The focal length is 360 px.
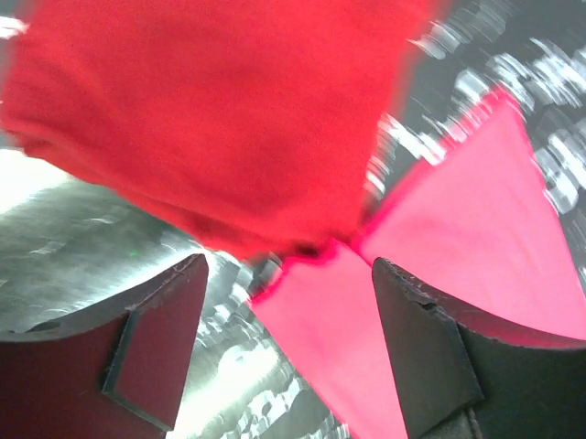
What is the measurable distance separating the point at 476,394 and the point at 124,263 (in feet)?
0.832

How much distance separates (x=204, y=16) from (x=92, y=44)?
0.076 metres

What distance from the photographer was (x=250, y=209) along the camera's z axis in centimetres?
27.5

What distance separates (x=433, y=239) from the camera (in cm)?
36.1

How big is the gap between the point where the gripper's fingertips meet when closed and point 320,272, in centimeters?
16.9

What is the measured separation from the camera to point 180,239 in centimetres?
27.6

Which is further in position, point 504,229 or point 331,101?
point 504,229

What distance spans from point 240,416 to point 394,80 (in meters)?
0.326

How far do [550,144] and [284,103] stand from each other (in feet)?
1.091

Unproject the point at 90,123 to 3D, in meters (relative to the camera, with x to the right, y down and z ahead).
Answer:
(-0.138, -0.067, 0.238)

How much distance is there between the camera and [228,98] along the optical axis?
25.8 centimetres

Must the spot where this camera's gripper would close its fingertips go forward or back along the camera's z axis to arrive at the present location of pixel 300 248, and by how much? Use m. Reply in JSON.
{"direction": "forward", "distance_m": 0.150}

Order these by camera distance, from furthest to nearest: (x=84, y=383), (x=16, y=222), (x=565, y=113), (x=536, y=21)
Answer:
(x=565, y=113) > (x=536, y=21) > (x=16, y=222) > (x=84, y=383)

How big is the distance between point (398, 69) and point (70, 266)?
12.15 inches

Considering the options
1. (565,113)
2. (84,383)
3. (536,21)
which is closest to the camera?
(84,383)

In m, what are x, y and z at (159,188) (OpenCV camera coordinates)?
(-0.097, -0.025, 0.257)

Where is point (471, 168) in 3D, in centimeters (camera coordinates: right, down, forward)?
(18.3, -5.6, 36.8)

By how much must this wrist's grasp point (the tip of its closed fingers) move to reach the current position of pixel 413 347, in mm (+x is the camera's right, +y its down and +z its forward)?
(37, 17, -45)

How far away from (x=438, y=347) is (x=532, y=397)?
0.031m

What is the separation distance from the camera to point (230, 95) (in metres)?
0.258

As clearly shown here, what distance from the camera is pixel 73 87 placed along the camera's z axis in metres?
0.232

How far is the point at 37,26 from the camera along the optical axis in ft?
0.731

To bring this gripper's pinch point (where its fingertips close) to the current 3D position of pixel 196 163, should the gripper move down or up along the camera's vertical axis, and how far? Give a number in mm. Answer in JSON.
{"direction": "up", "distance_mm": 63}

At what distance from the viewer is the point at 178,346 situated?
115mm

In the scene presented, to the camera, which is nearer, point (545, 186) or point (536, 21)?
point (536, 21)

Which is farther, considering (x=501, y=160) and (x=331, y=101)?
(x=501, y=160)

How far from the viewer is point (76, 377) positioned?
6.2 cm
